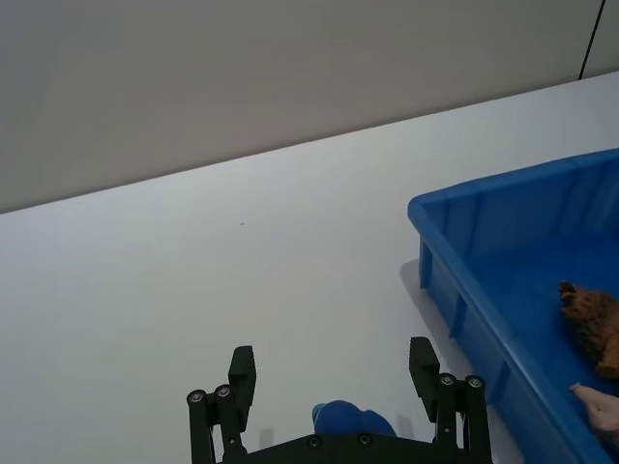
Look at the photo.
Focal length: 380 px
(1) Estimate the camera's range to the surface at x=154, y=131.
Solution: Its depth is about 0.439 m.
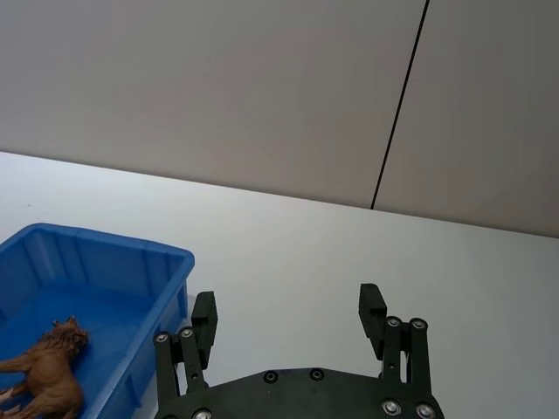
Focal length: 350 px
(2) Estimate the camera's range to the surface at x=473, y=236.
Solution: Its depth is about 0.520 m.
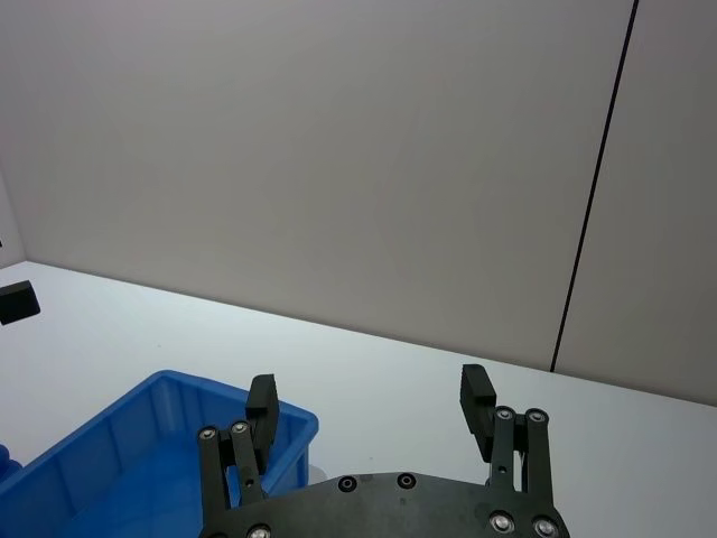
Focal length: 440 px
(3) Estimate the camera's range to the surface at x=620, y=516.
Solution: Its depth is about 0.376 m.
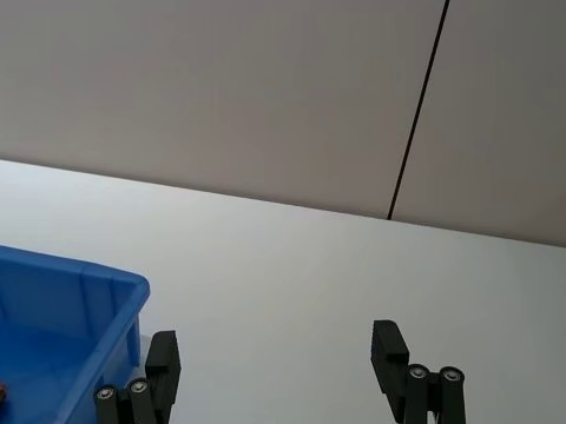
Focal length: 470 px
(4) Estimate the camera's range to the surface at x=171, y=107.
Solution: Its depth is about 0.541 m.
